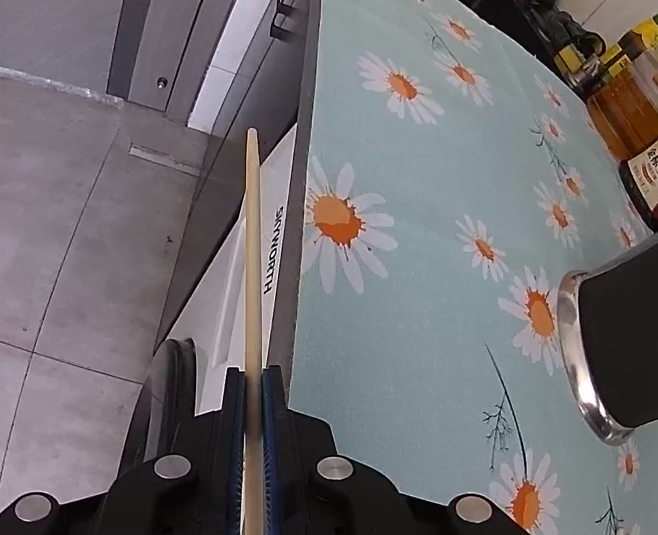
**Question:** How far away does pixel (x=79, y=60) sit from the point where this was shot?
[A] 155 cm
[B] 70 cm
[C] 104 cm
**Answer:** C

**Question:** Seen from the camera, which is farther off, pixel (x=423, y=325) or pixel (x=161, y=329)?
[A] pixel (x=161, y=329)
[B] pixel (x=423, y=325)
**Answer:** A

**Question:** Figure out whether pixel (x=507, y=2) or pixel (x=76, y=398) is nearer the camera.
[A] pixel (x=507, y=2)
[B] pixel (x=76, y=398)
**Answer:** A

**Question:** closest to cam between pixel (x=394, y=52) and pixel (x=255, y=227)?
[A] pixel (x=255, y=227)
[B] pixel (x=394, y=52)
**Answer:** A

